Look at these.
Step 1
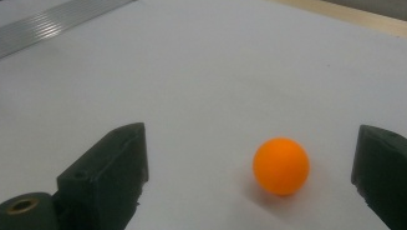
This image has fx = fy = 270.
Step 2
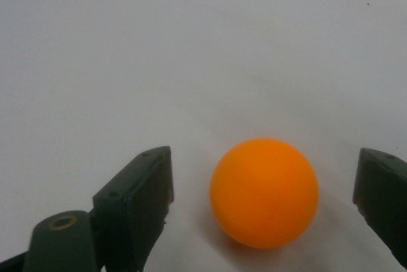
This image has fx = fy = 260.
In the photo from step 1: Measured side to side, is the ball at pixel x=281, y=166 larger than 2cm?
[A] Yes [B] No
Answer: [A]
